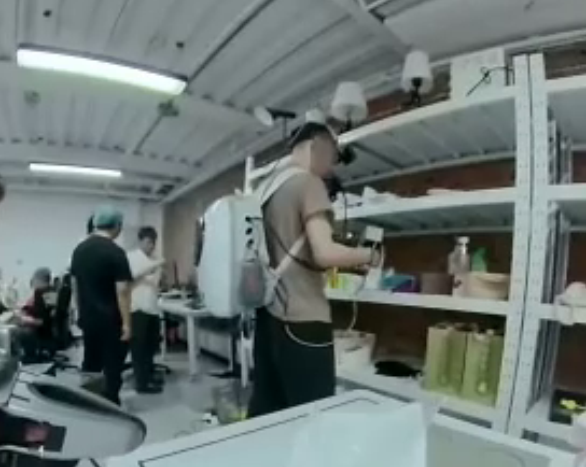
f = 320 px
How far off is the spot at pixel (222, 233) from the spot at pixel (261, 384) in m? 0.61 meters.
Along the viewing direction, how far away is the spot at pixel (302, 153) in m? 1.39 meters.
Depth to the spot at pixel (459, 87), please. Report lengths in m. 1.37 meters.
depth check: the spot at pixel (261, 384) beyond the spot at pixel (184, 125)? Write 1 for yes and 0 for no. 0
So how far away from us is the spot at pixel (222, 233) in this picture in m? 1.11 meters.
